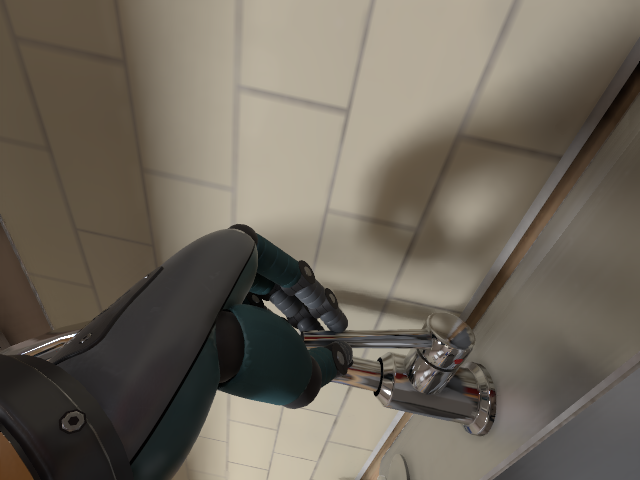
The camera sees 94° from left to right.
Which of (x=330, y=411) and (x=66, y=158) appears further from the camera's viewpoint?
(x=330, y=411)

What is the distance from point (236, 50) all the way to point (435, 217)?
179 mm

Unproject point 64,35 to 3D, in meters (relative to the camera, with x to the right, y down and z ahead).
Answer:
(-0.164, -0.132, 0.193)

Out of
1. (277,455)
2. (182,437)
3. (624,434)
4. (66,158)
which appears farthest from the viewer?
(277,455)

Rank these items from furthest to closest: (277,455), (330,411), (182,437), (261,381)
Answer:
(277,455) > (330,411) > (261,381) > (182,437)

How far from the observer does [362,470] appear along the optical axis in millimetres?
482

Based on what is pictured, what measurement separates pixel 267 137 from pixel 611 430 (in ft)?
0.881

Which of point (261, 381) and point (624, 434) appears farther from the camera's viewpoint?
point (624, 434)

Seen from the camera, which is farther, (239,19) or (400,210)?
(400,210)

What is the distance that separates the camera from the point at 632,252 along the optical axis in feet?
0.488

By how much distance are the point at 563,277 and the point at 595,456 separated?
0.106 m

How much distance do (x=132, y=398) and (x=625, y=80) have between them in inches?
10.54

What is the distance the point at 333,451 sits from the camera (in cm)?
46.2

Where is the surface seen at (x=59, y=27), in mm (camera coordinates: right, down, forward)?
(-166, -135, 191)

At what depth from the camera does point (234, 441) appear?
18.98 inches

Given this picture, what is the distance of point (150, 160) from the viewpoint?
234 mm

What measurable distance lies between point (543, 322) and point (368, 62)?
19.8 centimetres

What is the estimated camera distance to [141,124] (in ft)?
0.719

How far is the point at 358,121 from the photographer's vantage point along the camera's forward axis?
0.201m

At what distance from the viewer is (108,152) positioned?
9.22 inches

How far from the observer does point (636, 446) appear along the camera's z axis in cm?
16.7

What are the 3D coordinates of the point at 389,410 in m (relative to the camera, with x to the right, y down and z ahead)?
(0.089, 0.217, 0.383)

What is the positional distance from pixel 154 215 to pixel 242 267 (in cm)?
18.9
